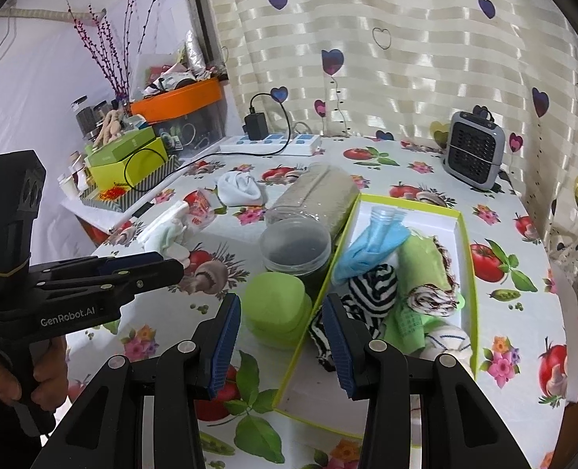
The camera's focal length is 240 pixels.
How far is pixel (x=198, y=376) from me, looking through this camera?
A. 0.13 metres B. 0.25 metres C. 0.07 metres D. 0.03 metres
C
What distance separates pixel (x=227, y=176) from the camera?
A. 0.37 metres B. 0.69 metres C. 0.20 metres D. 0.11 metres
A
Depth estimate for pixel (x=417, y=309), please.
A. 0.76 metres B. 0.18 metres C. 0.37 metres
B
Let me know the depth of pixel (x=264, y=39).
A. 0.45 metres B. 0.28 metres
A
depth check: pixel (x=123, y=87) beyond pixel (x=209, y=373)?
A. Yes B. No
A
